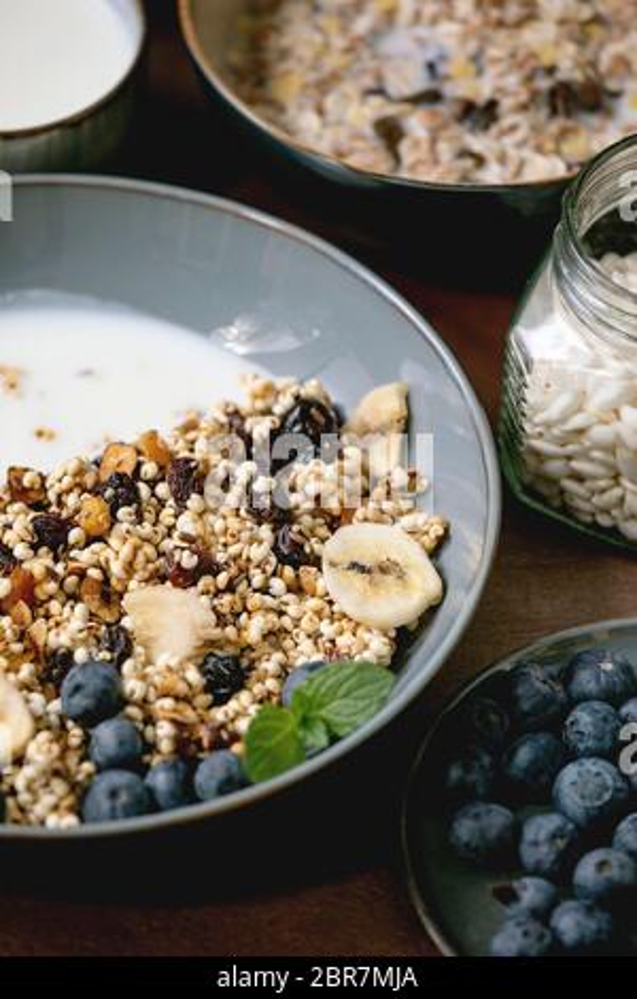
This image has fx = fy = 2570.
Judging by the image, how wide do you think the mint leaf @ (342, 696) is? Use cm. Roughly 1.6 cm.
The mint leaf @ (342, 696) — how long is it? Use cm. Roughly 2.4 cm.
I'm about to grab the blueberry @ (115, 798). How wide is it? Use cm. Roughly 1.4 cm.
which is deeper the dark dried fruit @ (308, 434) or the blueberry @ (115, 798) The dark dried fruit.
